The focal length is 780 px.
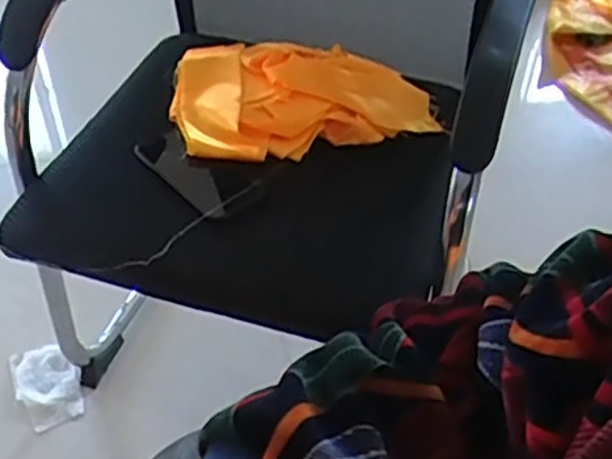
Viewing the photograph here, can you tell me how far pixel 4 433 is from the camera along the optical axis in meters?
1.137

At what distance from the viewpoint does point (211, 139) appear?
920mm

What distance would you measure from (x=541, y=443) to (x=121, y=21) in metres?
1.143

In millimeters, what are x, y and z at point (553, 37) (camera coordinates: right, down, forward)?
(619, -480, 1926)

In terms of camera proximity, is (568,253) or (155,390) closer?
(568,253)

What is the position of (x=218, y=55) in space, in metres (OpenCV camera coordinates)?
(-0.115, -0.227, 1.020)

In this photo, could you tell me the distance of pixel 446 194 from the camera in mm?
782

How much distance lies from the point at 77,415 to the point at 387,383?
92.3 cm

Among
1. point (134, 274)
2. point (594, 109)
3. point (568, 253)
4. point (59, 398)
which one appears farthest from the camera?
point (594, 109)

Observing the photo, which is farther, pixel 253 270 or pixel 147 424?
pixel 147 424

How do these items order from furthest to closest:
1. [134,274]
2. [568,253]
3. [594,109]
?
1. [594,109]
2. [134,274]
3. [568,253]

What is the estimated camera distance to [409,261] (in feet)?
2.716

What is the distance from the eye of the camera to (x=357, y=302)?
2.715 feet

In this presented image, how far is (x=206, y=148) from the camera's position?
0.906m

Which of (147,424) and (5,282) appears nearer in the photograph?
(147,424)

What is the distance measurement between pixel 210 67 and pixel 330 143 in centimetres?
20.0

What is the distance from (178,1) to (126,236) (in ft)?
1.392

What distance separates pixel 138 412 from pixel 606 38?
64.40 inches

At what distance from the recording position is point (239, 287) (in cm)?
81.1

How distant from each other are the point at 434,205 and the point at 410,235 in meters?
0.043

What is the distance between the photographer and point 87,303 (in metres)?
1.259

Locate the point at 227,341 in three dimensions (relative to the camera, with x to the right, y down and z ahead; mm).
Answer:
(-119, 169, 1179)

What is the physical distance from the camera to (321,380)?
34.7 cm
